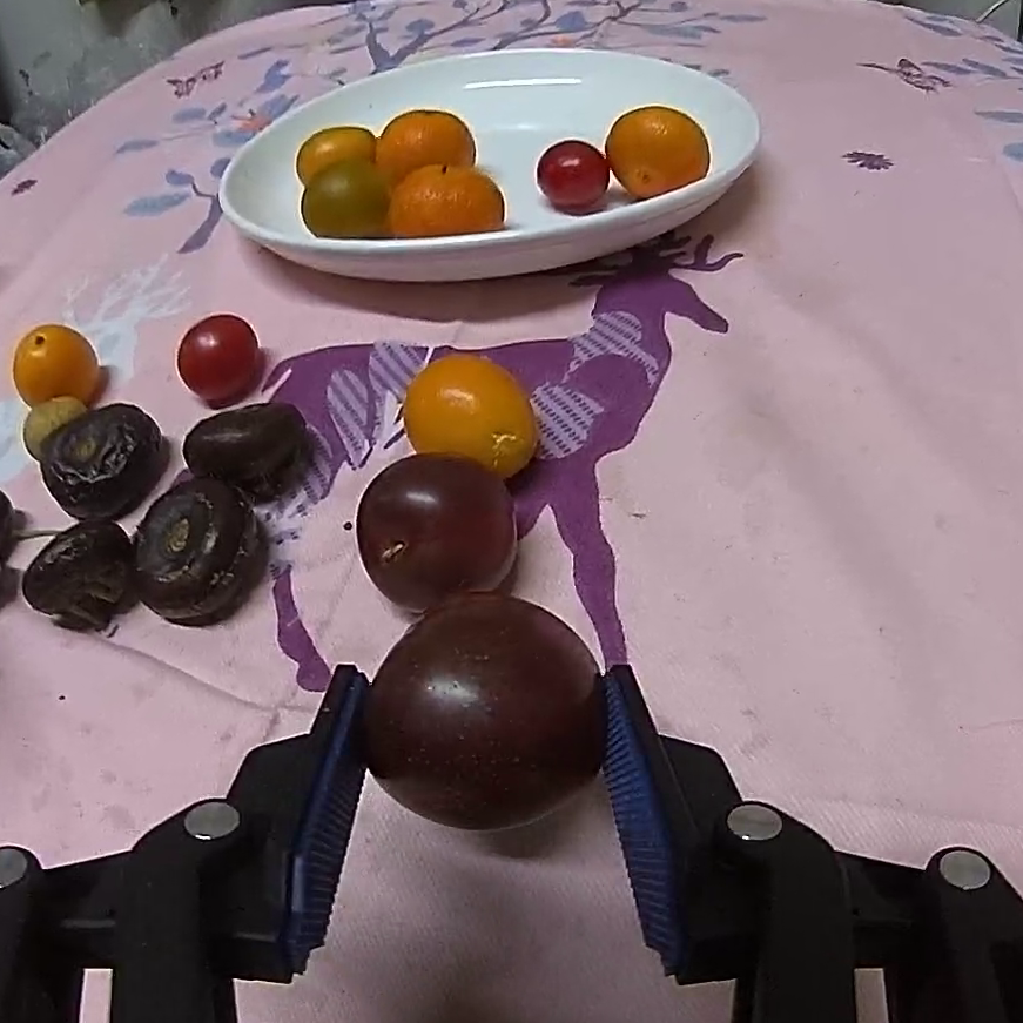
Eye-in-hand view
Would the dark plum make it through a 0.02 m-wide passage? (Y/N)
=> N
